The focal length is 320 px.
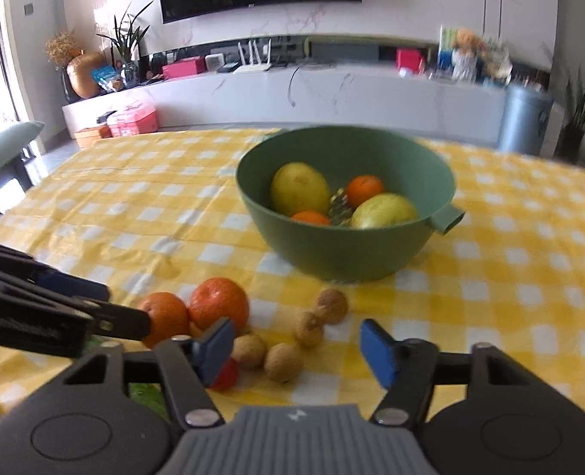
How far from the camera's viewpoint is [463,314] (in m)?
0.24

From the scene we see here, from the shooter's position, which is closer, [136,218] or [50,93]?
[136,218]

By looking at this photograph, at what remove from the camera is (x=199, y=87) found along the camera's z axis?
1.71 meters

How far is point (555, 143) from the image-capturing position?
1.32 meters

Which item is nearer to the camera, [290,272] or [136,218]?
[290,272]

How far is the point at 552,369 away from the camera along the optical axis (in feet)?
0.59

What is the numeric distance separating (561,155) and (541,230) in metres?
1.74

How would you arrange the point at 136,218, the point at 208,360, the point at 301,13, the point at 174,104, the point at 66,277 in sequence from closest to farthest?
the point at 208,360, the point at 66,277, the point at 136,218, the point at 301,13, the point at 174,104

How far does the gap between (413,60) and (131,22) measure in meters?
1.85

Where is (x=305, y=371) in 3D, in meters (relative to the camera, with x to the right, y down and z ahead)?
(0.009, 0.095, 0.216)

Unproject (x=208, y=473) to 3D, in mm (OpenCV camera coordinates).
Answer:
(-13, 37, 40)

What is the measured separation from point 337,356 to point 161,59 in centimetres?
236.9

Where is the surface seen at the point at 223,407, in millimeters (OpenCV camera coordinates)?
(-47, 115, 195)

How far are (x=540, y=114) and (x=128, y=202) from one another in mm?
1614

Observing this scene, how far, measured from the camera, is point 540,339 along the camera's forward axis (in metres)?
0.20

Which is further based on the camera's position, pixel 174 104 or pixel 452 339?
pixel 174 104

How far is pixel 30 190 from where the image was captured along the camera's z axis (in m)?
0.51

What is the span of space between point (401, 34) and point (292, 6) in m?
0.64

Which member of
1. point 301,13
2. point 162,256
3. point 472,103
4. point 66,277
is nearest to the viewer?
point 66,277

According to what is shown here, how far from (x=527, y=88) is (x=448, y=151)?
3.998 ft

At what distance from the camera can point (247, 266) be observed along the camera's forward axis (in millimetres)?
302

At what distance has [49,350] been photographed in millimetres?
101

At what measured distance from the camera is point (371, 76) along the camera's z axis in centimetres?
147.3
